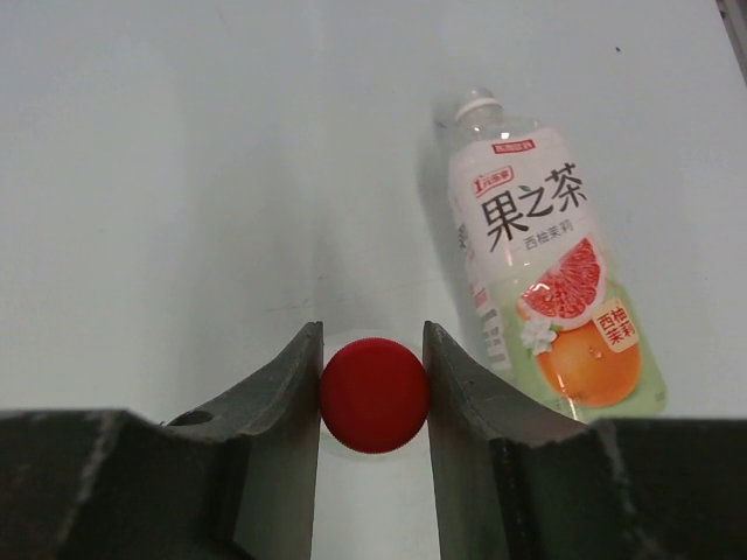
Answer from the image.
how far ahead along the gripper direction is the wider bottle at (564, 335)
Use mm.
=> 45 millimeters
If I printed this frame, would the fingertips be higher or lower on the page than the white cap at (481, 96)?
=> lower
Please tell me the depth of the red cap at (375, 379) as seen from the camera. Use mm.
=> 123 millimeters
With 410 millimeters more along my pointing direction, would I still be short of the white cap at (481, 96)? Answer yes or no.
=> no
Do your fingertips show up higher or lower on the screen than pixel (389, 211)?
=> lower
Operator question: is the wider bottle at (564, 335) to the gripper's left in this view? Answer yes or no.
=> no
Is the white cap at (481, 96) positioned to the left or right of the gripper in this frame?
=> right
